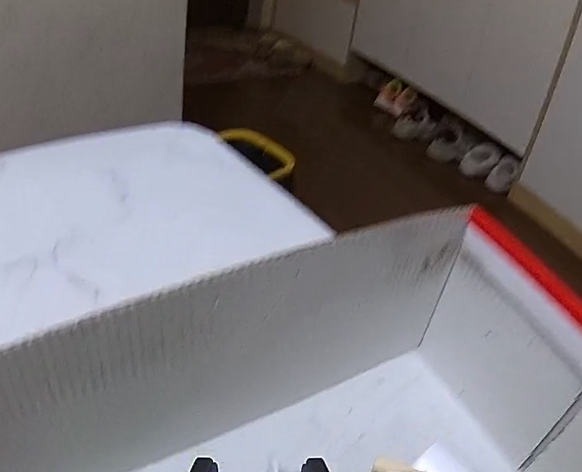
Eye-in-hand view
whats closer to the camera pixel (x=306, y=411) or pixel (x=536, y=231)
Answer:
Pixel (x=306, y=411).
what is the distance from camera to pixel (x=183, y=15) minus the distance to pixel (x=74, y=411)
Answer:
About 0.96 m.
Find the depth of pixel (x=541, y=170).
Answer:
About 1.85 m.
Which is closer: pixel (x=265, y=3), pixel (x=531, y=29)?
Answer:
Pixel (x=531, y=29).
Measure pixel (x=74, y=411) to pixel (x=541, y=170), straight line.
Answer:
About 1.93 m.
